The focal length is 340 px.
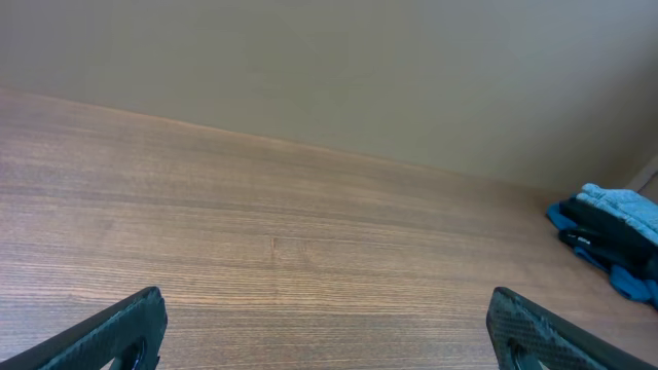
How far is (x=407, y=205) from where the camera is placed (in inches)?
21.65

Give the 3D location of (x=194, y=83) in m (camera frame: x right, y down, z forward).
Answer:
(-0.220, -0.167, 0.540)

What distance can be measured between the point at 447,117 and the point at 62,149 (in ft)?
2.07

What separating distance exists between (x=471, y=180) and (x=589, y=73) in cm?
31.5

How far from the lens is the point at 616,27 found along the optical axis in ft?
2.06

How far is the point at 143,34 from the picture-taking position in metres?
0.49

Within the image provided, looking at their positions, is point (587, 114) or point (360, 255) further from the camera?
point (587, 114)

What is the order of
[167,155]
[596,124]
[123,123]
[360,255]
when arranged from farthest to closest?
[596,124] → [123,123] → [167,155] → [360,255]

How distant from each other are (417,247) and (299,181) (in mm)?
198

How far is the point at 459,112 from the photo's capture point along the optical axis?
666mm

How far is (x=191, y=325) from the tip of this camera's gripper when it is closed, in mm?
216

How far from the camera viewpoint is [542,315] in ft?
0.24

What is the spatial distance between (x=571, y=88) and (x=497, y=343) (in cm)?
79.0

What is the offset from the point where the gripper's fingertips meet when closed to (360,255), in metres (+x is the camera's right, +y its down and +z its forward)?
(0.037, 0.049, 0.307)

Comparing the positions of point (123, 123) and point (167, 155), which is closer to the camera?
point (167, 155)

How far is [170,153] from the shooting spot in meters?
0.47

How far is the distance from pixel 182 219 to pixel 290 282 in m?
0.14

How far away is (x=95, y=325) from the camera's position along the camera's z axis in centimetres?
7.0

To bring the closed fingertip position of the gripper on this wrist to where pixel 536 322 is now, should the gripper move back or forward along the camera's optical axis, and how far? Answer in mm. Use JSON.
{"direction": "back", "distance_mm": 21}

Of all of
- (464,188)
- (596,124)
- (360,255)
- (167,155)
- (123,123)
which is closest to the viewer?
(360,255)

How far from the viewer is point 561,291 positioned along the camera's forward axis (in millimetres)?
465

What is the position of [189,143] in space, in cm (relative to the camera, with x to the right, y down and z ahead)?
(-21.6, -6.6, 51.2)

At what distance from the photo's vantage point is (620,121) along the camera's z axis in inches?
30.10

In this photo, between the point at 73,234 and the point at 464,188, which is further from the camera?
the point at 464,188

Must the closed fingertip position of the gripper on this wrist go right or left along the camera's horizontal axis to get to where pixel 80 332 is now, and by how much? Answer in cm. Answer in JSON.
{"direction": "left", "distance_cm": 4.9}

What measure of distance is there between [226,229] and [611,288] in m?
0.58

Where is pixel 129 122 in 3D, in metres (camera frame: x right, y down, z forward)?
(-0.310, -0.098, 0.509)
